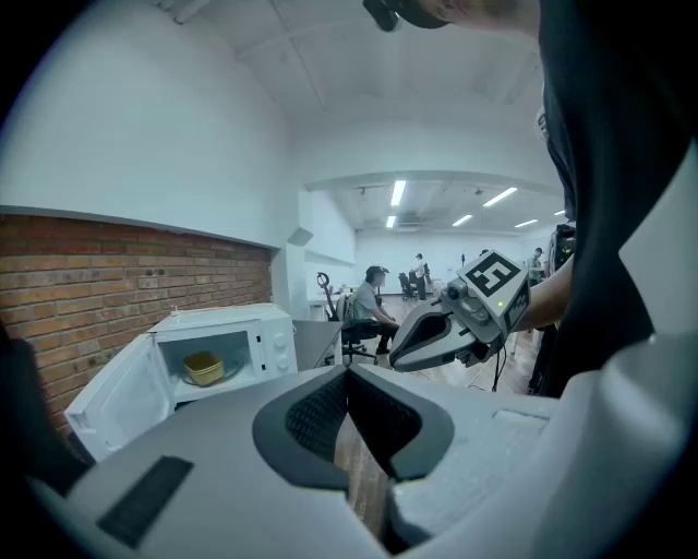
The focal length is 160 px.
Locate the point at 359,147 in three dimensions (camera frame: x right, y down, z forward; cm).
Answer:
(11.6, -147.9, 155.3)

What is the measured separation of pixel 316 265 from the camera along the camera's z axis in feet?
10.23

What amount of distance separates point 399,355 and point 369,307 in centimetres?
166.7

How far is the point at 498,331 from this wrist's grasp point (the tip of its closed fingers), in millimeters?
168

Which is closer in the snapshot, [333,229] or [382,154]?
[382,154]

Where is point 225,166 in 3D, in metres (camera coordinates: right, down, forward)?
(-0.851, -0.779, 0.837)

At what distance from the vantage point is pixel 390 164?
60.10 inches

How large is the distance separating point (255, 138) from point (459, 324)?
1875 mm

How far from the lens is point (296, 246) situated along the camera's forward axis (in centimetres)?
181.3

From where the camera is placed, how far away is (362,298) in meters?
1.85

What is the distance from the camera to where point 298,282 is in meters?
1.84

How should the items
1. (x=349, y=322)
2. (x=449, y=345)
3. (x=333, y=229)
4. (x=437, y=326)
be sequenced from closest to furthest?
(x=449, y=345) < (x=437, y=326) < (x=349, y=322) < (x=333, y=229)

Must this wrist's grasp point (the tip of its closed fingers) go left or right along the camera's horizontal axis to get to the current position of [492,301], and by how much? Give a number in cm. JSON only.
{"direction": "right", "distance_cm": 15.4}

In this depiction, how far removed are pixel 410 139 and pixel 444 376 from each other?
2792 mm

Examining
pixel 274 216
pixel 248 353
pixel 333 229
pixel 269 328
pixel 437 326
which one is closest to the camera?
pixel 437 326

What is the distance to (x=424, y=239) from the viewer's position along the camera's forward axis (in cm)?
483.4

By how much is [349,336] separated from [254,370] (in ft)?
4.79

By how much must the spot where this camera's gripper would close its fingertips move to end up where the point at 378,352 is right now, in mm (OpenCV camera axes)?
(417, 977, 2093)

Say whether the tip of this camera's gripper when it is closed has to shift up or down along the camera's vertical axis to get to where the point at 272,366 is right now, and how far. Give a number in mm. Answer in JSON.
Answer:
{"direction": "down", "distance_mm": 232}

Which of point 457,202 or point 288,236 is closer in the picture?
point 288,236

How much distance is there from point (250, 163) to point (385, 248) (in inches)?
175.99

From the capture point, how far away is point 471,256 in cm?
457.5

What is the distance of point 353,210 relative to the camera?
4464 mm

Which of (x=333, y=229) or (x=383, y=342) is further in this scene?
(x=333, y=229)

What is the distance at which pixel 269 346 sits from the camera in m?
0.47

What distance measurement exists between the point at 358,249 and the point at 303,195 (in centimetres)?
366.3

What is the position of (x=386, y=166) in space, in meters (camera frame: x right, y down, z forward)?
(0.402, -1.213, 1.535)
